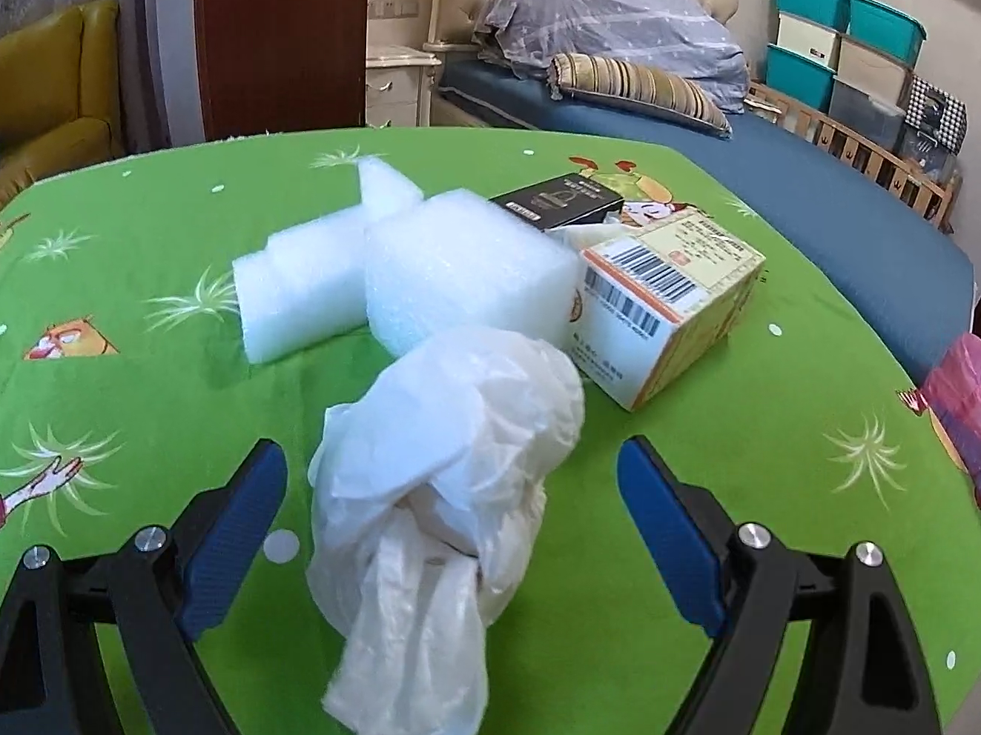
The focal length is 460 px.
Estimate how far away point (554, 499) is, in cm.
14.8
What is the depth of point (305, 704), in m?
0.09
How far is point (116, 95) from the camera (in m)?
1.09
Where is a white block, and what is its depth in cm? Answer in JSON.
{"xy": [456, 261], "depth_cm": 14.4}
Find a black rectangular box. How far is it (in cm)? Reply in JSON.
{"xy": [563, 201], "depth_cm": 23.6}
